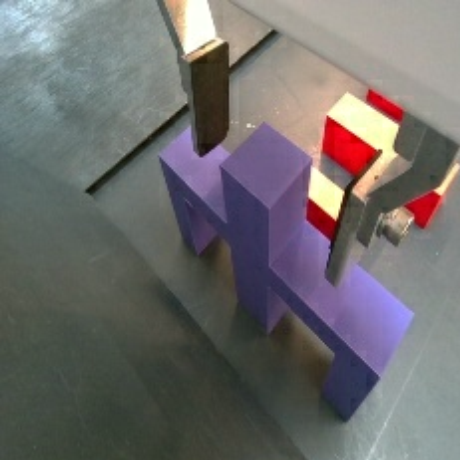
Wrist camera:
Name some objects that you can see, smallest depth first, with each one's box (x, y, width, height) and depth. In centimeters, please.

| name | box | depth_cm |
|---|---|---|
| purple block structure | [159, 123, 253, 297] | 13.4 |
| red block | [307, 199, 30, 42] | 22.5 |
| red block | [406, 163, 54, 66] | 23.2 |
| red block | [323, 117, 53, 58] | 26.0 |
| red block | [366, 90, 38, 31] | 30.2 |

